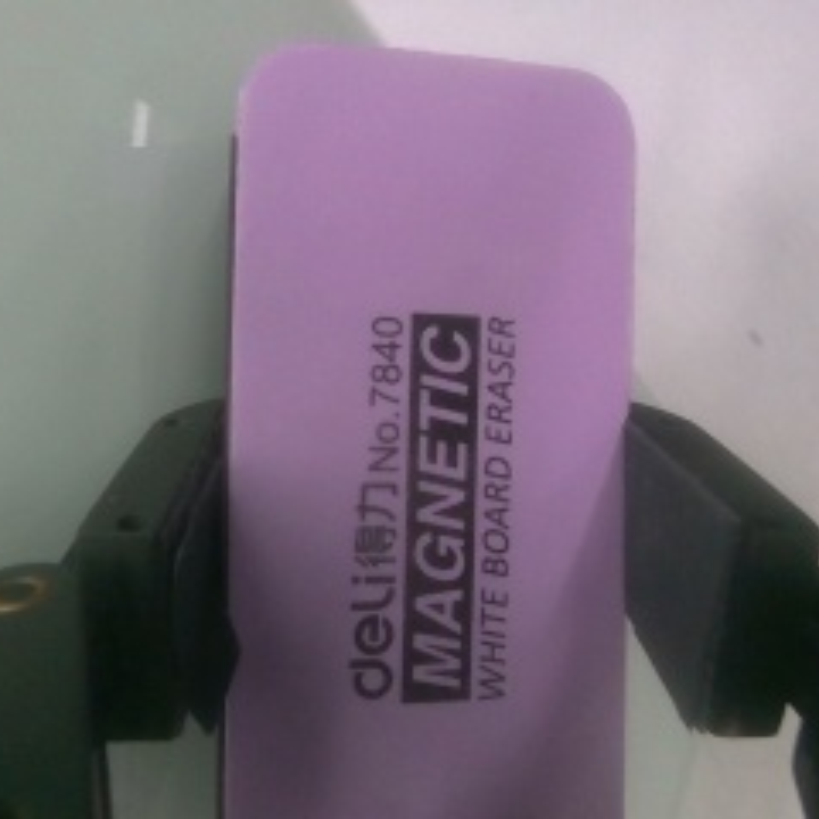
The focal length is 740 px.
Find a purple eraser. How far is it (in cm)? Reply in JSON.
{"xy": [431, 377], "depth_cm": 8.1}
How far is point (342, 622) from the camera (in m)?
0.079
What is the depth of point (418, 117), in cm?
8.2
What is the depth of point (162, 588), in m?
0.065
